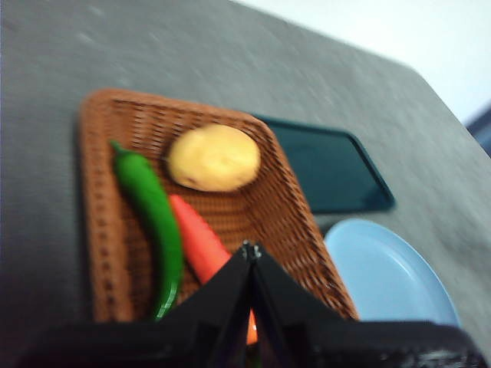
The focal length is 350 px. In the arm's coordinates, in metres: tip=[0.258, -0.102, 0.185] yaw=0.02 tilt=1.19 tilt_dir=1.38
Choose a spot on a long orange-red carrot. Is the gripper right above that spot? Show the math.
Long orange-red carrot: pixel (201, 247)
Going straight down, the gripper lands: below the image
Gap right in the image ≈ 0.022 m
Gap up in the image ≈ 0.097 m
Image right, in the arm's axes = (cos(yaw), sin(yaw)) = (cos(0.02), sin(0.02)) = (1.000, 0.020)
Image up, in the arm's axes = (-sin(yaw), cos(yaw)) = (-0.020, 1.000)
Move = gap right × image right + gap up × image up = 0.022 × (1.000, 0.020) + 0.097 × (-0.020, 1.000) = (0.020, 0.097) m
Goal = tip + move = (0.258, -0.102) + (0.020, 0.097) = (0.278, -0.005) m
Length of the move = √(0.020² + 0.097²) = 0.099 m
Lined up (within 0.02 m)? 0.099 ≥ 0.02, so no
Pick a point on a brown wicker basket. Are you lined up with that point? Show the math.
Brown wicker basket: pixel (107, 231)
Going straight down, the gripper lands: below the image
Gap right in the image ≈ -0.050 m
Gap up in the image ≈ 0.072 m
Image right, in the arm's axes = (cos(yaw), sin(yaw)) = (cos(0.02), sin(0.02)) = (1.000, 0.020)
Image up, in the arm's axes = (-sin(yaw), cos(yaw)) = (-0.020, 1.000)
Move = gap right × image right + gap up × image up = -0.050 × (1.000, 0.020) + 0.072 × (-0.020, 1.000) = (-0.051, 0.071) m
Goal = tip + move = (0.258, -0.102) + (-0.051, 0.071) = (0.207, -0.031) m
Length of the move = √((-0.051)² + 0.071²) = 0.087 m
Lined up (within 0.02 m)? 0.087 ≥ 0.02, so no
